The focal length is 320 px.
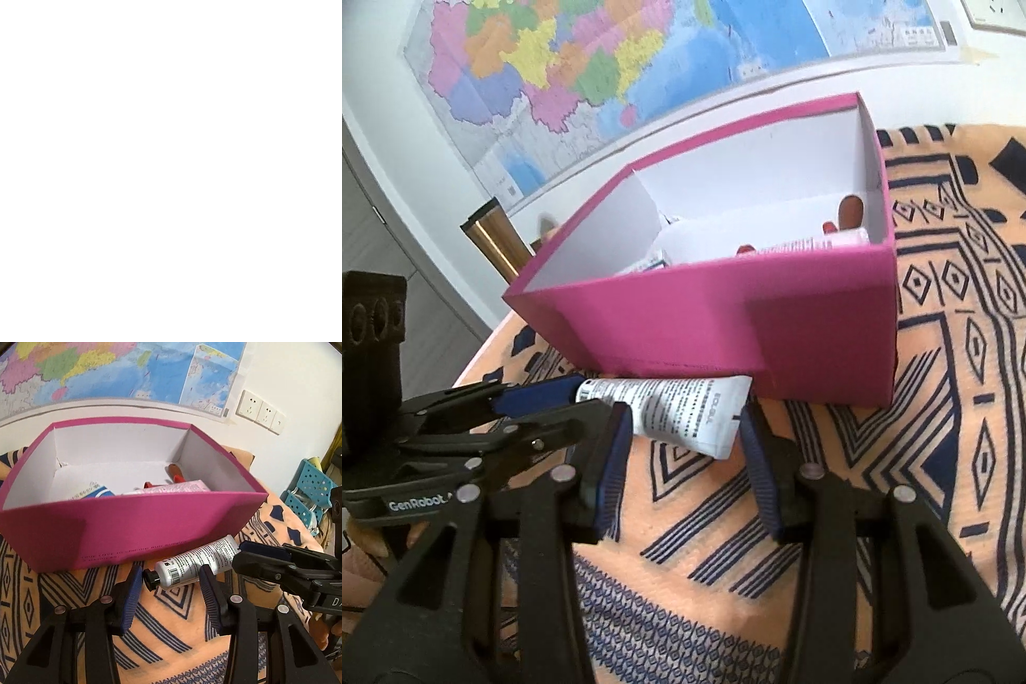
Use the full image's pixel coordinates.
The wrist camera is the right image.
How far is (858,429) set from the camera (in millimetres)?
146

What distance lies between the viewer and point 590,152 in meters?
0.436

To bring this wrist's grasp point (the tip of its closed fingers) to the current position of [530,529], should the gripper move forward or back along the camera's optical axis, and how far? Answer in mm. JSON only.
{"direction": "back", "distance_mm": 74}

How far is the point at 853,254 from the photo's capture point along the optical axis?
0.088 meters

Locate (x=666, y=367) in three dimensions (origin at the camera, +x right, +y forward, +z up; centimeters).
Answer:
(-1.1, 21.4, -1.6)

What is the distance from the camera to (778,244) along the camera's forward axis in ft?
0.913

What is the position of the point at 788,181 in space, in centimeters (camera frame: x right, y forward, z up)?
(11.1, 30.0, 16.9)

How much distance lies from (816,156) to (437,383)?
154.5 centimetres

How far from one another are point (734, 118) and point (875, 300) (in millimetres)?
329

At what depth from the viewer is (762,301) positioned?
0.408 feet

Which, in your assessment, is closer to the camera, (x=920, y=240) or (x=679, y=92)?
(x=920, y=240)

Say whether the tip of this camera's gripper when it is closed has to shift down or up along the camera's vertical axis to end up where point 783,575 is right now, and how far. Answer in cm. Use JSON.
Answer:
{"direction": "down", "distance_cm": 7.6}

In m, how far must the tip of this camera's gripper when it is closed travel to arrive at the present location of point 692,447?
0.013

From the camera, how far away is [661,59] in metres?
0.276

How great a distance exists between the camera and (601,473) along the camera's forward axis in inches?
3.06

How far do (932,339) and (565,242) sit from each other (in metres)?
0.328

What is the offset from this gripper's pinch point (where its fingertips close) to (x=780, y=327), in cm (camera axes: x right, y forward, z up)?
(4.0, 0.2, 3.8)

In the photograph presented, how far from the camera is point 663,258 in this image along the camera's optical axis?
27.2 cm

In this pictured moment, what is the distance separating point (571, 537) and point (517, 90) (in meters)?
0.617

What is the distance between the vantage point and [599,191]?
335 millimetres

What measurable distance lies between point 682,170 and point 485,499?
0.372 metres

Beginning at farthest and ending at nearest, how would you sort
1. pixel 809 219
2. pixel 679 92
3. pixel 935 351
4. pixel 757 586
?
pixel 679 92 → pixel 809 219 → pixel 935 351 → pixel 757 586

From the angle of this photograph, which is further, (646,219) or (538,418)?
(646,219)

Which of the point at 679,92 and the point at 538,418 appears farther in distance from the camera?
the point at 679,92

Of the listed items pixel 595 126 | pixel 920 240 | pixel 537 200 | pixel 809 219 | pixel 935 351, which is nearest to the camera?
pixel 935 351

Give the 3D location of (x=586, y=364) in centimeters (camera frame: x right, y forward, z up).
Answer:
(-8.9, 28.7, -2.0)

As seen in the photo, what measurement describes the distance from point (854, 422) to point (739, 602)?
0.108m
